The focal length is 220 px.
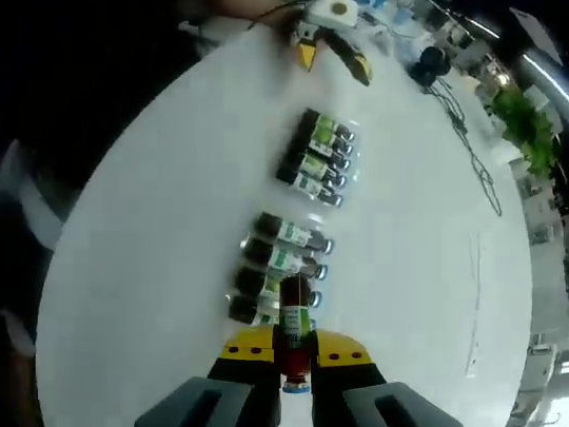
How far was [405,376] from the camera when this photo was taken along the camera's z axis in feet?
0.591

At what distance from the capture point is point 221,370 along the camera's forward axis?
0.066 m

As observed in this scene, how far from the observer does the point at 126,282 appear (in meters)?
0.143

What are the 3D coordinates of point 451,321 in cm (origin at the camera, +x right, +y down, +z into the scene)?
(23.9, 15.6, 22.7)

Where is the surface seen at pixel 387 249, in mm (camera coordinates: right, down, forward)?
(116, 40, 232)

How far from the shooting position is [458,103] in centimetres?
60.3

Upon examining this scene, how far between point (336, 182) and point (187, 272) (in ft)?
0.536

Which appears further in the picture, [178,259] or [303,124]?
[303,124]

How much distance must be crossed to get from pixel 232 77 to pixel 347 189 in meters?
0.215

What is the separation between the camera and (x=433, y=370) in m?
0.192

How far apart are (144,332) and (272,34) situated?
50.9 centimetres

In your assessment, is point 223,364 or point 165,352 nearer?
point 223,364

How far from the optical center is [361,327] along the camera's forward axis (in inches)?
7.47

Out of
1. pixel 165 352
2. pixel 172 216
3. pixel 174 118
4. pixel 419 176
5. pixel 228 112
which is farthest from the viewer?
pixel 419 176

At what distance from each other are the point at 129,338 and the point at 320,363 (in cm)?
15.6

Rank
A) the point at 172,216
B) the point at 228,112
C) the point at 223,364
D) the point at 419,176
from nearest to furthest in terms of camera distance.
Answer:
the point at 223,364 → the point at 172,216 → the point at 228,112 → the point at 419,176

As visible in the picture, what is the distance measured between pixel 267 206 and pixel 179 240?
8.5 centimetres

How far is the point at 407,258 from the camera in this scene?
0.237 meters

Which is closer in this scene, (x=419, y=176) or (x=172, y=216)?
(x=172, y=216)

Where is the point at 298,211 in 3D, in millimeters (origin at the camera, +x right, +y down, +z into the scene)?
(14, -2, 214)

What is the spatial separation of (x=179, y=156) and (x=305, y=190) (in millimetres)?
127

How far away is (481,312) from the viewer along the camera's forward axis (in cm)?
25.5

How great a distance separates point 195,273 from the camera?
16.5 cm
